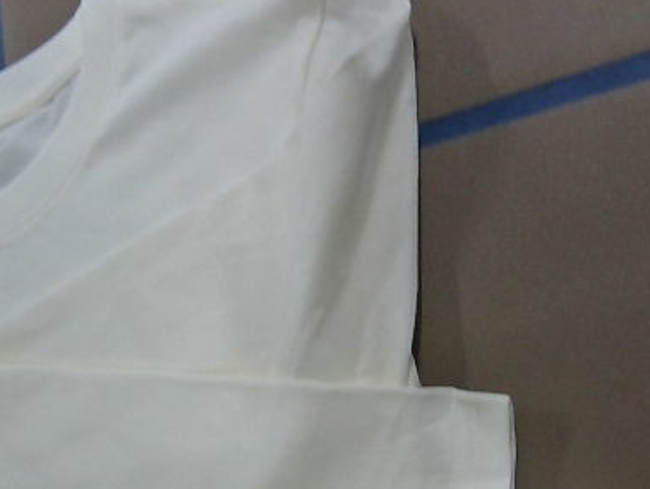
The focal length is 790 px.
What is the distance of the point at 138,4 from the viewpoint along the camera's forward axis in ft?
1.198

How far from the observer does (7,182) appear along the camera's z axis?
388 millimetres

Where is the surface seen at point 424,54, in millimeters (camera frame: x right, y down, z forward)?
(40, -76, 324)

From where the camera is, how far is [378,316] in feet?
1.002

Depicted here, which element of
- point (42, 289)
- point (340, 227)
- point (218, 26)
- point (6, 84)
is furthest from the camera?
point (6, 84)

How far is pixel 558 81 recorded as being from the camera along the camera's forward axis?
30.0cm

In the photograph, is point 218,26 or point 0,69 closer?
point 218,26

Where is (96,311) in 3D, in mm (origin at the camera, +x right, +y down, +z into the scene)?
(-101, 30, 350)

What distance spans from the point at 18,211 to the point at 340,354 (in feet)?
0.593

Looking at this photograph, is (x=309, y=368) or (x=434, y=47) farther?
(x=434, y=47)

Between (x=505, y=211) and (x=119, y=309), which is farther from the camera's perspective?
(x=119, y=309)

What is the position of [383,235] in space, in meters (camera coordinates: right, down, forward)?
(0.023, -0.003, 0.311)

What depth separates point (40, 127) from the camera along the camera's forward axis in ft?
1.279

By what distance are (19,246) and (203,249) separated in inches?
4.13

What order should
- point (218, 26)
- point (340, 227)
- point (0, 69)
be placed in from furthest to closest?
point (0, 69)
point (218, 26)
point (340, 227)

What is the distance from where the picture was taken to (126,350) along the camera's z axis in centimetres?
34.0

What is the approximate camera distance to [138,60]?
1.193 feet

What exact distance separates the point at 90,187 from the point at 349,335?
145mm

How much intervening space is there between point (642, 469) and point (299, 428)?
12.1 cm

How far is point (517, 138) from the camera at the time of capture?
0.303 m

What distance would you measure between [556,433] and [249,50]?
7.72 inches

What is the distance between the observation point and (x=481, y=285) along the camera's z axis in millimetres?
300

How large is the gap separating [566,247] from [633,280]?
0.026 m
